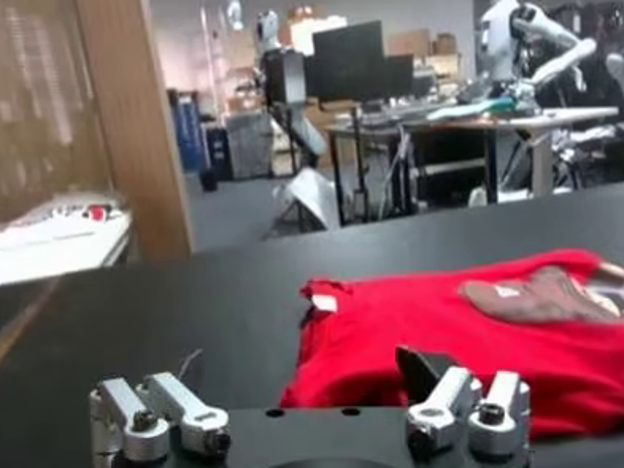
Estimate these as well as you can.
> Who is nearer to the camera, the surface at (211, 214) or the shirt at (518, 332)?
That would be the shirt at (518, 332).
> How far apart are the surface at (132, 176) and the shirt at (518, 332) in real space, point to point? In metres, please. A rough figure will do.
Best guess: 1.1 meters.
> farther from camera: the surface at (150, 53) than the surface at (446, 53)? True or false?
false
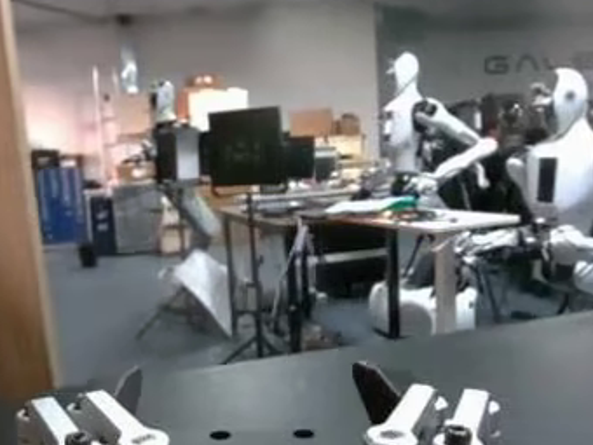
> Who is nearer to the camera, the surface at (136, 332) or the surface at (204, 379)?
That would be the surface at (204, 379).
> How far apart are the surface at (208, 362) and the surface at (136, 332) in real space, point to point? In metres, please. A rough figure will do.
Best guess: 0.8 meters.
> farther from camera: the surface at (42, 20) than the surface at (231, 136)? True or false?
true
